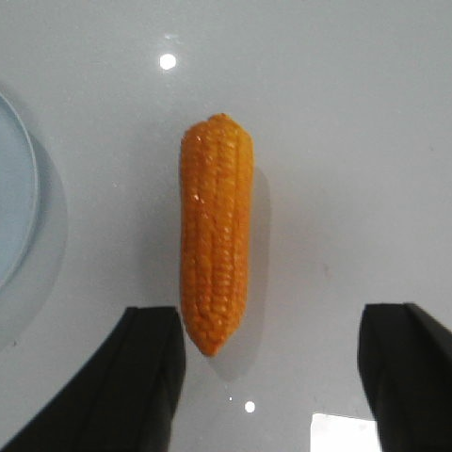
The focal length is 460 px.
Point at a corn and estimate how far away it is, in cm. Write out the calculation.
Pixel: (217, 157)
Endpoints: (216, 115), (216, 353)
Span in pixels = 353 − 115 = 238 px
Physical span ≈ 13.8 cm
Distance = focal length × physical span ÷ span in pixels = 460 × 13.8 ÷ 238 = 26.7 cm
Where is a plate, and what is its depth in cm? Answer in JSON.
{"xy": [0, 179], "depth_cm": 31.0}
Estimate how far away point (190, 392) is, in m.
0.283
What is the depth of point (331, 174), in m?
0.306
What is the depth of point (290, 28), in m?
0.327
